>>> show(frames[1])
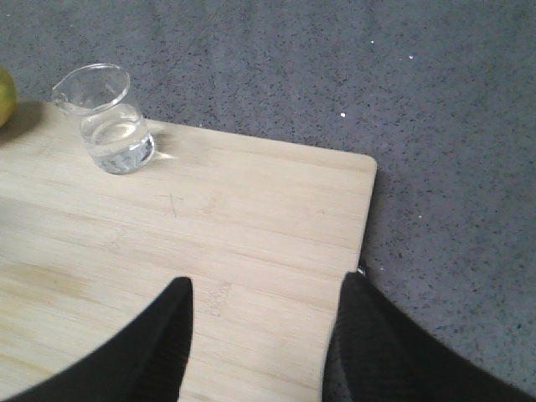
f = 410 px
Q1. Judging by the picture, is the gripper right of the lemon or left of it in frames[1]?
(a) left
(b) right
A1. b

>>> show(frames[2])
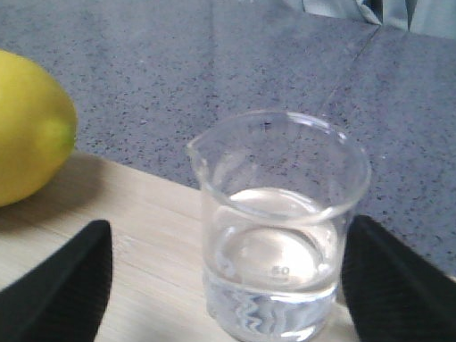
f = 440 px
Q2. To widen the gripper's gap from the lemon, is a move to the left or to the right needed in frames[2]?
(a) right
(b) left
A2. a

